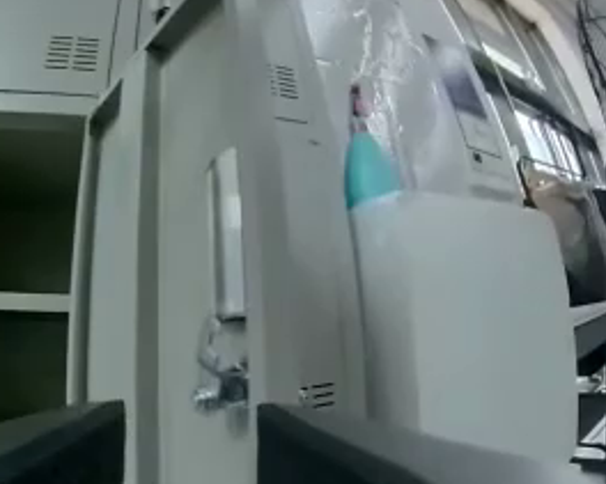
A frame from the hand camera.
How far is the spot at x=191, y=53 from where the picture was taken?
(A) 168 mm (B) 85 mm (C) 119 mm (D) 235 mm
D
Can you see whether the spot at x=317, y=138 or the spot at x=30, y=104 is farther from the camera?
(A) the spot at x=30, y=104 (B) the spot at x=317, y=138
B
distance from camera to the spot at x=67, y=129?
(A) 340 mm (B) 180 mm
A
